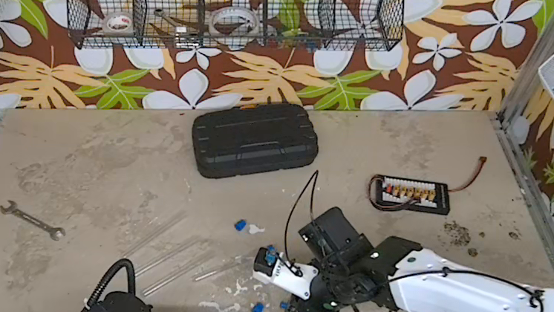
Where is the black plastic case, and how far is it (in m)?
(245, 139), 1.102 m
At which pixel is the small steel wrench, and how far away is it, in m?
(11, 207), 1.076 m
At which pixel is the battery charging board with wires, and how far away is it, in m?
(388, 191), 1.079 m
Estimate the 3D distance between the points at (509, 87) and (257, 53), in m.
0.57
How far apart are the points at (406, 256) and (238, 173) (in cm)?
52.7
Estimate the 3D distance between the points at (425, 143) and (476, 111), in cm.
18.7
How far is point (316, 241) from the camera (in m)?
0.73
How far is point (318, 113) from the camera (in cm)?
124.9
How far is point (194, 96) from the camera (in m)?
1.25
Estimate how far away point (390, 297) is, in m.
0.63
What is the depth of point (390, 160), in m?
1.15
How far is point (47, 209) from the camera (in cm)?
107.3
